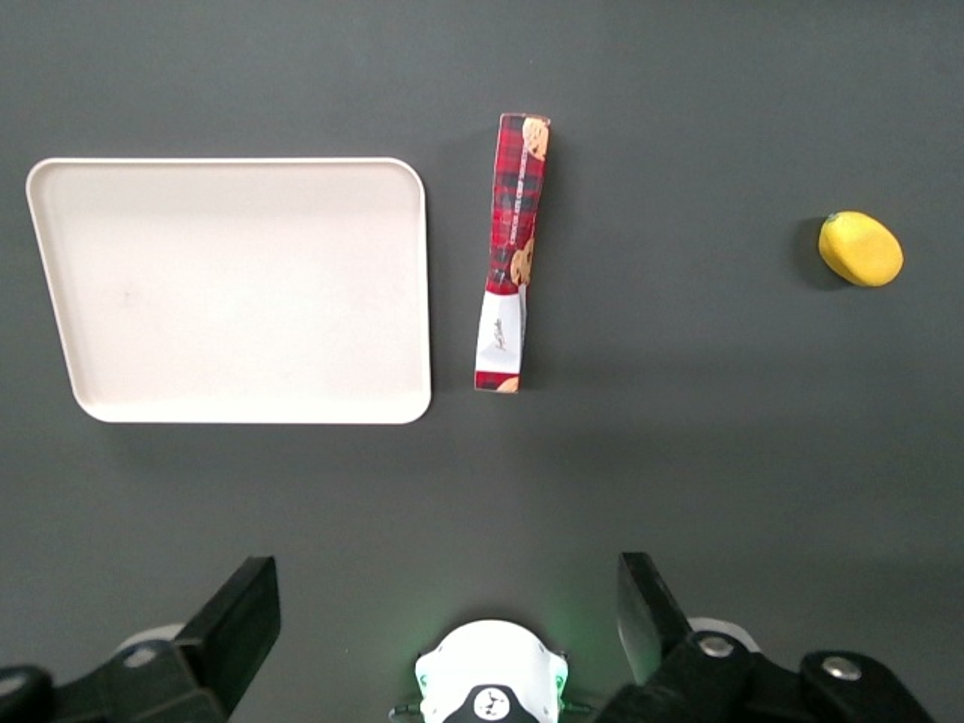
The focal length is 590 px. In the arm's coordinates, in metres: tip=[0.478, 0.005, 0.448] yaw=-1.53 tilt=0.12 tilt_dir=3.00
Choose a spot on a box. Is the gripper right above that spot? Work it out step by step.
Box: at (512, 256)
Spot straight below the gripper: (480, 303)
Offset right in the picture: about 0.028 m
Offset up in the picture: about 0.052 m
Picture right, in the arm's axes = (cos(yaw), sin(yaw)) = (cos(-1.53), sin(-1.53)) = (0.041, -0.999)
Picture up, in the arm's axes = (-sin(yaw), cos(yaw)) = (0.999, 0.041)
Move = offset right * picture right + offset up * picture up = 0.028 * (0.041, -0.999) + 0.052 * (0.999, 0.041) = (0.053, -0.026) m
Goal = tip + move = (0.478, 0.005) + (0.053, -0.026) = (0.531, -0.021) m
Length of the move = sqrt(0.053^2 + (-0.026)^2) = 0.059 m
Lined up (within 0.02 m)? 0.059 >= 0.02, so no
